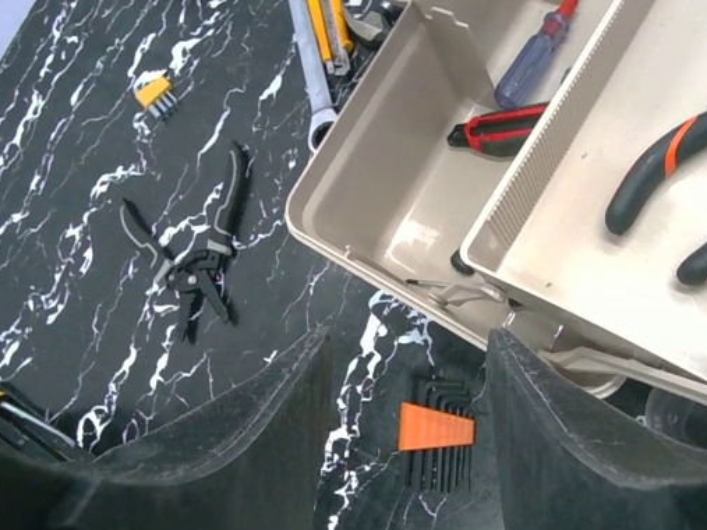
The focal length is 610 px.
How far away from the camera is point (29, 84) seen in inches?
27.45

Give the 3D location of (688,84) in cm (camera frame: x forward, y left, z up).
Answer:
(26.8, -15.7, 8.5)

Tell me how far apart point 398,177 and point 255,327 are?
16.3cm

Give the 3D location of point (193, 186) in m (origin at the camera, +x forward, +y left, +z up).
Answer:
(0.554, 0.141, 0.070)

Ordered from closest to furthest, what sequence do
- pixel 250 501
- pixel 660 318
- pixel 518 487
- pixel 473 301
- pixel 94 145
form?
pixel 250 501 → pixel 518 487 → pixel 660 318 → pixel 473 301 → pixel 94 145

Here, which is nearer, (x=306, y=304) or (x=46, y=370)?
(x=306, y=304)

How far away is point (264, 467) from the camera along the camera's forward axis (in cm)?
9.2

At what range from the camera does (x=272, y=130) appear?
0.54 metres

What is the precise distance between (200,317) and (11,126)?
14.05 inches

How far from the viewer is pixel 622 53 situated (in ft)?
0.93

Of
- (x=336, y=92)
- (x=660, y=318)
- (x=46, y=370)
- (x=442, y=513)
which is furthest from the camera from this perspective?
(x=46, y=370)

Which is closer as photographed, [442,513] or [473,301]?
[473,301]

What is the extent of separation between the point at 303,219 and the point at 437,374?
0.460ft

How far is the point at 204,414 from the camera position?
93 mm

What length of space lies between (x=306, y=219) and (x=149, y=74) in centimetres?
34.5

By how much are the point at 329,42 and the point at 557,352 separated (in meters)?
0.35

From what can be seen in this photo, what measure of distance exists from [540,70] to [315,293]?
0.23m

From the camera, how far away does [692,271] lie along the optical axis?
9.08 inches

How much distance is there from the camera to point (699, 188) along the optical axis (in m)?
0.25

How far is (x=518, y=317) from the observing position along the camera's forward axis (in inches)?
12.16

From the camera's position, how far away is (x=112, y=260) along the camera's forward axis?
1.862ft

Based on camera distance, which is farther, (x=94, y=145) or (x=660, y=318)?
(x=94, y=145)

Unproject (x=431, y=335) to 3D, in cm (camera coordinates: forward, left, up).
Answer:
(42.2, -5.6, -4.9)
